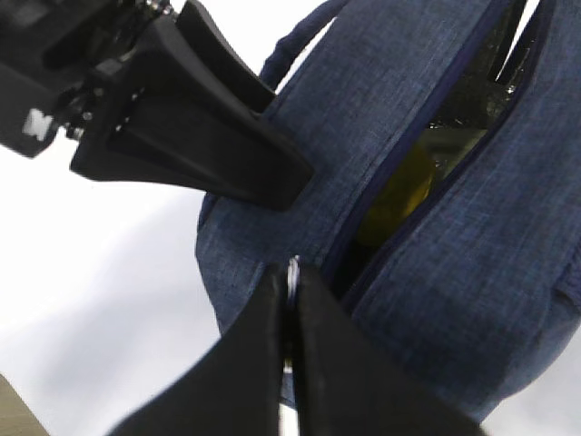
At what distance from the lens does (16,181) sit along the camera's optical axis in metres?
0.46

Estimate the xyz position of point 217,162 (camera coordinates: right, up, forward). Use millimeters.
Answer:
(-26, 14, 154)

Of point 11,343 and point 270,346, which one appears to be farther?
point 11,343

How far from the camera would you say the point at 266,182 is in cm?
15.7

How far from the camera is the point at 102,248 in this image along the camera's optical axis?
396 mm

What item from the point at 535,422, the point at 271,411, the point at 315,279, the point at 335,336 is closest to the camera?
the point at 271,411

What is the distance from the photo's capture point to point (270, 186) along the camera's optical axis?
15.7cm

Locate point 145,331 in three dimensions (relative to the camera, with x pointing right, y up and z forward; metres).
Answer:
(-0.114, -0.101, 0.346)

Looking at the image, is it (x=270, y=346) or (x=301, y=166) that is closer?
(x=270, y=346)

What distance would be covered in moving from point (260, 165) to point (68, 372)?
0.28 metres

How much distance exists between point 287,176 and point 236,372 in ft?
0.30

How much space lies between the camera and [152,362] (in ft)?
1.09

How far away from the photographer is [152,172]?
0.15 meters

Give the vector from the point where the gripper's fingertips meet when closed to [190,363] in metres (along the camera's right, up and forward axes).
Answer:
(-0.074, -0.093, 0.206)

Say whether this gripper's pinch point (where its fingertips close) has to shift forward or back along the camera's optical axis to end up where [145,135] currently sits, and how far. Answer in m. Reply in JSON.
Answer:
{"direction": "forward", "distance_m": 0.029}

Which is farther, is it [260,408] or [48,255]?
[48,255]

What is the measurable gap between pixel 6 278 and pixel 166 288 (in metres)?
0.15

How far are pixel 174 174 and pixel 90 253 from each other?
0.28 m

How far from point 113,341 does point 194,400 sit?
31.9 centimetres

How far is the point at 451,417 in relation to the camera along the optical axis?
59 mm

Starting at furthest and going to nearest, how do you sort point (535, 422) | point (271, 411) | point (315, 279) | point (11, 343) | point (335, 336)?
point (11, 343), point (535, 422), point (315, 279), point (335, 336), point (271, 411)

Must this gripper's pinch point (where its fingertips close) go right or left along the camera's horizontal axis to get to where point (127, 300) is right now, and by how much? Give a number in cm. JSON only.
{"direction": "left", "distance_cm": 13.3}

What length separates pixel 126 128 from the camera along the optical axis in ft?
0.49

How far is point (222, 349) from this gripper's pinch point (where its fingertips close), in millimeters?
44

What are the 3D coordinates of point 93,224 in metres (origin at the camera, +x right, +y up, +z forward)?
(-0.184, -0.021, 0.413)

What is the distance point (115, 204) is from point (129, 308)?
0.359 feet

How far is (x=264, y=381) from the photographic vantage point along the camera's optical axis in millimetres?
69
